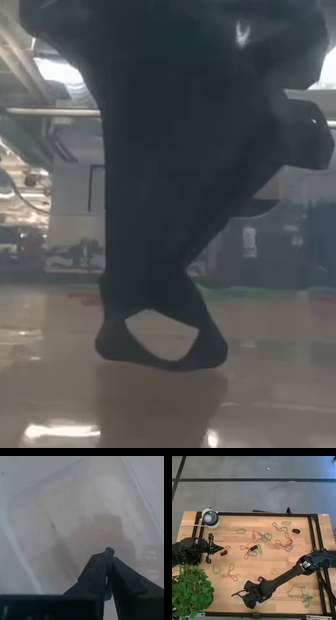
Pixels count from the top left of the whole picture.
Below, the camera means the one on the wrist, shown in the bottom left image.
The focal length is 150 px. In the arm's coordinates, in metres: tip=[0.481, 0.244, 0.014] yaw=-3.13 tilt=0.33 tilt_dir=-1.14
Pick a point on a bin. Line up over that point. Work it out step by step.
Bin: pixel (56, 524)
Where the gripper would land: (107, 558)
Offset right in the image ≈ -0.044 m
Offset up in the image ≈ 0.029 m
Image right, in the arm's axes = (cos(yaw), sin(yaw)) = (cos(-3.13), sin(-3.13)) = (-1.000, -0.012)
Image up, in the arm's axes = (-sin(yaw), cos(yaw)) = (0.012, -1.000)
Move = offset right · image right + offset up · image up = -0.044 · (-1.000, -0.012) + 0.029 · (0.012, -1.000) = (0.044, -0.028) m
New position = tip + move = (0.481, 0.244) + (0.044, -0.028) = (0.525, 0.216) m
Length of the move = √(0.044² + (-0.028)²) = 0.052 m
Lined up before moving (within 0.02 m)? 0.052 ≥ 0.02, so no
